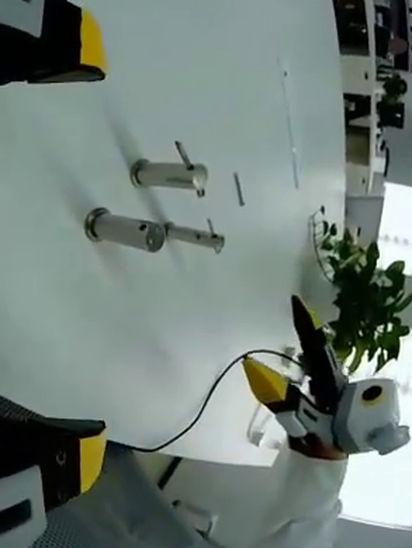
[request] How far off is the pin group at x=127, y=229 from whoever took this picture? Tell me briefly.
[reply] 0.190 m, roughly.
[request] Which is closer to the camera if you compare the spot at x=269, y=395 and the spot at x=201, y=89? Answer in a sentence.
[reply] The spot at x=269, y=395 is closer.
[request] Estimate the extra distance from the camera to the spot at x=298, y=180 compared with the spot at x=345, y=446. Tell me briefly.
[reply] 0.354 m farther.
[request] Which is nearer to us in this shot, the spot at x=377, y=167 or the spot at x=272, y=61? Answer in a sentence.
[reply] The spot at x=272, y=61 is closer to the camera.
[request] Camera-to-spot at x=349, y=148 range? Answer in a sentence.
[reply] Its depth is about 2.888 m.
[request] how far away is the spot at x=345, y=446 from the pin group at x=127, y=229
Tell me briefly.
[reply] Best guess: 0.288 m.
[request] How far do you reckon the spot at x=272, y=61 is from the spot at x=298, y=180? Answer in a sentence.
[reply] They're about 0.280 m apart.
